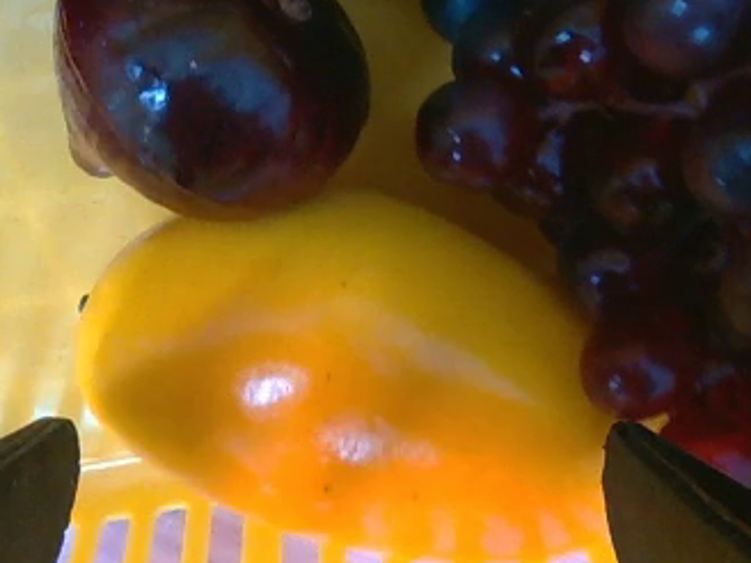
Does the dark red round fruit @ <211, 56> lie left or right of the jaws?
=> I'm going with left.
Along the line the hand is pointing, how far ahead of the fingertips does the dark red round fruit @ <211, 56> lie? Give it in mm.
=> Around 27 mm to go.
What's the approach distance from the fingertips to the orange-yellow toy fruit @ <340, 358>? Give it in mm.
=> Looks like 8 mm.
